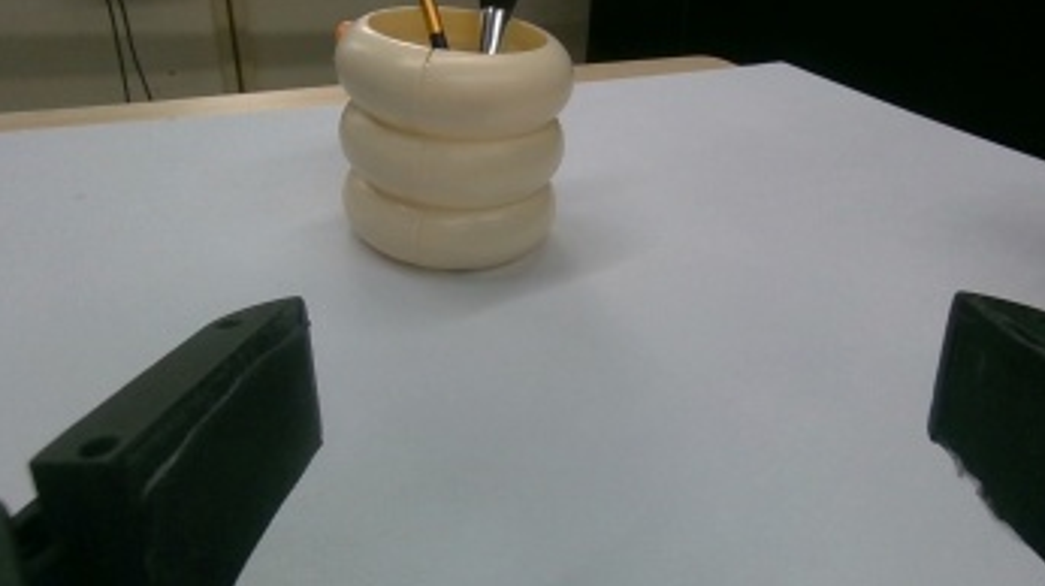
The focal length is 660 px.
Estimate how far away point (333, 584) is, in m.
0.175
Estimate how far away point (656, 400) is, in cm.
25.0
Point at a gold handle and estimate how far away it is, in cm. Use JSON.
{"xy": [427, 1], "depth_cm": 30.4}
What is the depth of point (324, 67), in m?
1.534
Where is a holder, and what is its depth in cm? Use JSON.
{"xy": [454, 137], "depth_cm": 26.3}
